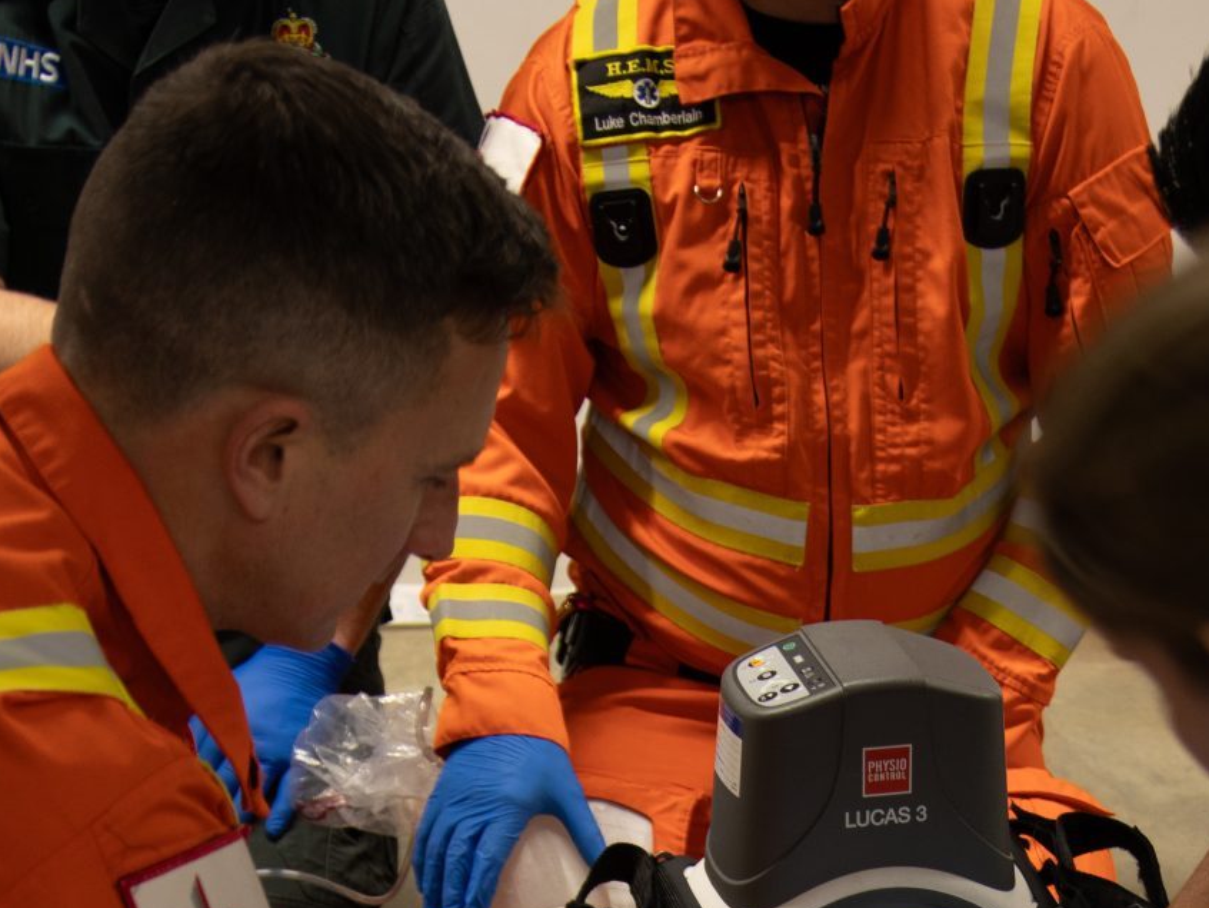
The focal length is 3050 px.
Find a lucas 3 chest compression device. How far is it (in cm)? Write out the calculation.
Location: (855, 821)
Opposite edges: (588, 874), (1143, 835)
Size in the image = √((1143 - 588)² + (874 - 835)²) = 556 px
True size ≈ 38.8 cm
Depth = focal length × true size / size in the image = 3050 × 38.8 / 556 = 212.8 cm
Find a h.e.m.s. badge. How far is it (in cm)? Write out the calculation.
Location: (636, 99)
Opposite edges: (578, 89), (719, 113)
Size in the image = √((719 - 578)² + (113 - 89)²) = 143 px
True size ≈ 12.0 cm
Depth = focal length × true size / size in the image = 3050 × 12.0 / 143 = 255.9 cm
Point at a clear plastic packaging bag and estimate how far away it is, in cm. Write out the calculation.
Location: (367, 762)
Opposite edges: (319, 824), (429, 687)
Size in the image = √((429 - 319)² + (824 - 687)²) = 176 px
True size ≈ 15.8 cm
Depth = focal length × true size / size in the image = 3050 × 15.8 / 176 = 273.8 cm
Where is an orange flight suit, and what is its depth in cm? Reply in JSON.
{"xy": [789, 345], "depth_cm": 254.4}
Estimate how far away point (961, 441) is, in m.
2.566
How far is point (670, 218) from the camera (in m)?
2.547
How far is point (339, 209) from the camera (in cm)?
173.9
